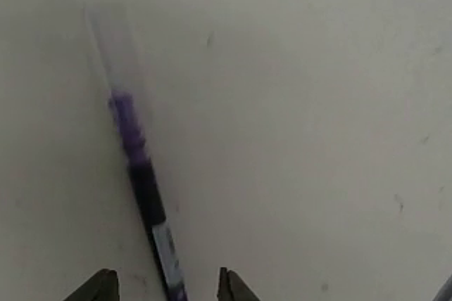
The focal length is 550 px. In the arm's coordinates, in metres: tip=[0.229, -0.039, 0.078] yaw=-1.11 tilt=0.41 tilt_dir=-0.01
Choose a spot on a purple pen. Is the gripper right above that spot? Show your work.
Purple pen: pixel (142, 186)
Where the gripper would land: (140, 177)
Gap right in the image ≈ 0.001 m
Gap up in the image ≈ -0.003 m
Image right, in the arm's axes = (cos(yaw), sin(yaw)) = (cos(-1.11), sin(-1.11)) = (0.445, -0.896)
Image up, in the arm's axes = (-sin(yaw), cos(yaw)) = (0.896, 0.445)
Move = gap right × image right + gap up × image up = 0.001 × (0.445, -0.896) + (-0.003) × (0.896, 0.445) = (-0.002, -0.002) m
Goal = tip + move = (0.229, -0.039) + (-0.002, -0.002) = (0.227, -0.041) m
Length of the move = √((-0.002)² + (-0.002)²) = 0.003 m
Lined up (within 0.02 m)? 0.003 < 0.02, so yes
